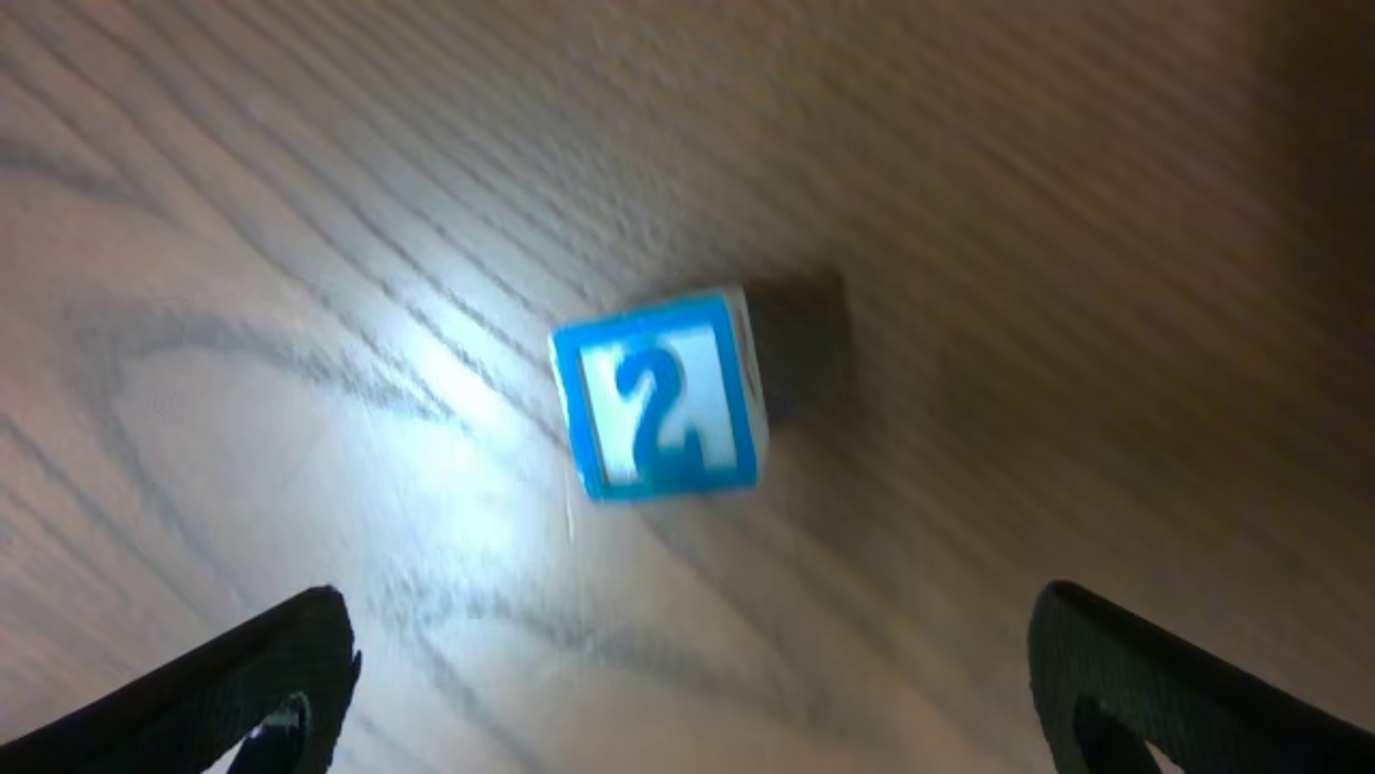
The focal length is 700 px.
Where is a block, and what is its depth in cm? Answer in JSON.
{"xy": [656, 368], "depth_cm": 10.8}
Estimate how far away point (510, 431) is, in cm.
14.7
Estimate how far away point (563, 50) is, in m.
0.130
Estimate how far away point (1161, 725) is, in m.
0.066
